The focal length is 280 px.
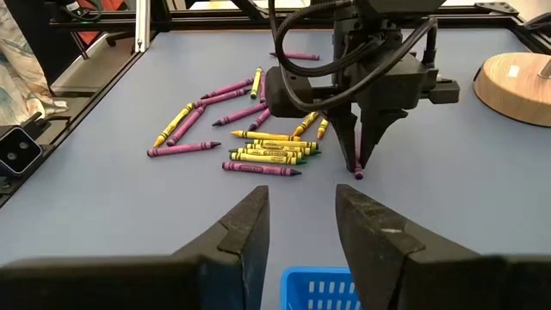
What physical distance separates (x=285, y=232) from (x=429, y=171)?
0.175m

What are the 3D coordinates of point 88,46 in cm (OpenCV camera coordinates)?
(-165.2, -95.2, 246.9)

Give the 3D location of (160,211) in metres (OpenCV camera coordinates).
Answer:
(-0.119, 0.060, 0.292)

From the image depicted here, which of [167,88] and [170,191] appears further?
[167,88]

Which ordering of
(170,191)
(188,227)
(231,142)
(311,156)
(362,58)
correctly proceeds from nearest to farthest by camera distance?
(362,58), (188,227), (170,191), (311,156), (231,142)

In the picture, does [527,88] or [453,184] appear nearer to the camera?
[453,184]

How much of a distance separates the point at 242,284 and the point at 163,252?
8.98 inches

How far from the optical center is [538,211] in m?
0.268

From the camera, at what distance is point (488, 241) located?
0.820 ft

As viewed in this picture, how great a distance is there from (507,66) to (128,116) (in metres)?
0.548

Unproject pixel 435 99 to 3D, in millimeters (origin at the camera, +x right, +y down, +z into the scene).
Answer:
(155, -52, 268)

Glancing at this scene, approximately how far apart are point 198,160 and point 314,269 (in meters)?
0.207

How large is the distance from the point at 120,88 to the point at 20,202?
0.769 ft

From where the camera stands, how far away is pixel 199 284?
37mm

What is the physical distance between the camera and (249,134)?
1.174 feet

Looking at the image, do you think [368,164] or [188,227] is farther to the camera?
[368,164]

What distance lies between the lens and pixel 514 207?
27.2 cm

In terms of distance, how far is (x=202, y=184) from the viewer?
0.314 metres

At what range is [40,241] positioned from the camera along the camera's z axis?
0.903ft

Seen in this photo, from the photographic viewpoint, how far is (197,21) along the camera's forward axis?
0.622 meters

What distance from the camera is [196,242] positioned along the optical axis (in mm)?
65

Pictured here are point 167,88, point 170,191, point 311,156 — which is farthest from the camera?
point 167,88

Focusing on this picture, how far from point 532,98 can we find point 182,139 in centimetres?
44.0
